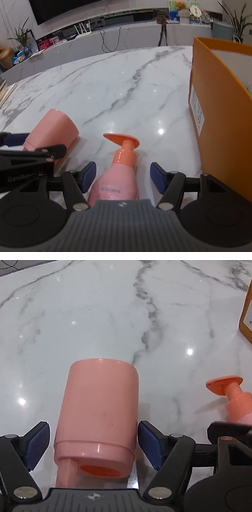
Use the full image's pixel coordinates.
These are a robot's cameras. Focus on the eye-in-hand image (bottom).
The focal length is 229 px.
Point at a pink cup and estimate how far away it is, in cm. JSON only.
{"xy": [99, 406], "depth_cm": 13.4}
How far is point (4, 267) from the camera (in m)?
1.410
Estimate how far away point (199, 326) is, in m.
0.259
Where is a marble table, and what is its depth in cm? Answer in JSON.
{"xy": [62, 314], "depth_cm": 30.2}
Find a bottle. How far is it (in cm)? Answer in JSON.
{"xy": [242, 409], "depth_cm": 14.7}
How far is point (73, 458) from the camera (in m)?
0.121
